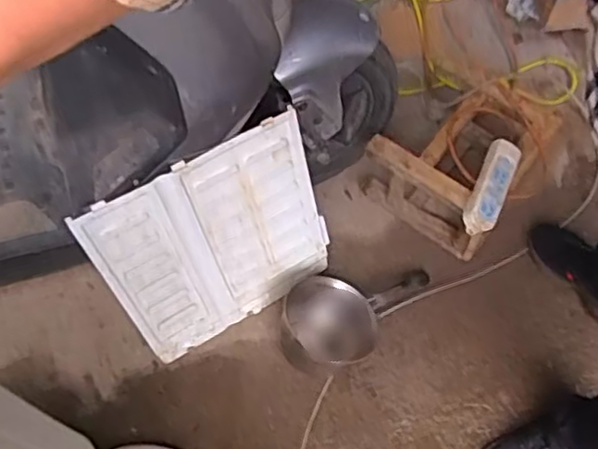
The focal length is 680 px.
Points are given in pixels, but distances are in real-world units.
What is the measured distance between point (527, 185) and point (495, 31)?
0.47m

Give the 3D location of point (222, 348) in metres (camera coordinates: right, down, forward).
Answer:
(-0.135, 0.224, 1.232)

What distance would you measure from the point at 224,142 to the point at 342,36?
27.3 cm

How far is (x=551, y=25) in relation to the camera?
1318 millimetres

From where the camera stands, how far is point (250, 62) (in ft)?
3.04

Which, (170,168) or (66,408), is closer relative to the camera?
(170,168)

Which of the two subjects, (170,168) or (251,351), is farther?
(251,351)

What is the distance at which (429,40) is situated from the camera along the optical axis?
1.45 metres

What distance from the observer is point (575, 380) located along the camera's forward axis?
117.5cm

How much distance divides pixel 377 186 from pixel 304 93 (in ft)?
1.04

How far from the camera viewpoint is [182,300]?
1.14 m

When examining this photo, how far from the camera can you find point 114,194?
941 mm

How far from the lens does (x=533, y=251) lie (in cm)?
125.3

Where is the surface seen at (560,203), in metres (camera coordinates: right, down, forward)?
(0.539, -0.044, 1.345)

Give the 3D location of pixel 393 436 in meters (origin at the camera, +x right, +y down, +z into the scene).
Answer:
(0.166, 0.370, 1.156)

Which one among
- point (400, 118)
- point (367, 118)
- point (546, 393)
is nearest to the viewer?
point (546, 393)

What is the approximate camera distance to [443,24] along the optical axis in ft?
4.78

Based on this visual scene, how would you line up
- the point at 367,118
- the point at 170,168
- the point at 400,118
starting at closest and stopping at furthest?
the point at 170,168 < the point at 367,118 < the point at 400,118

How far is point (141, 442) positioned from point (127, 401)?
0.246ft

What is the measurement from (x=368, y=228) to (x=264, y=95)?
0.46 metres

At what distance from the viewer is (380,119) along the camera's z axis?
1287mm

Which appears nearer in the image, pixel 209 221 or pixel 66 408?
pixel 209 221
